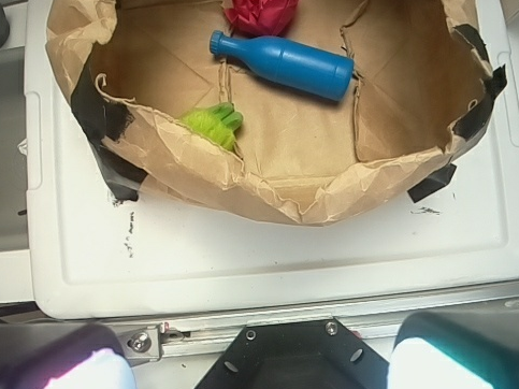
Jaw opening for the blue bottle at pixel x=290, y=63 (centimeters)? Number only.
3.2
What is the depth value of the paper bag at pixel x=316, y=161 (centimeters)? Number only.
28.2
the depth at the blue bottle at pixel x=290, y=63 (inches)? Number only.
10.4
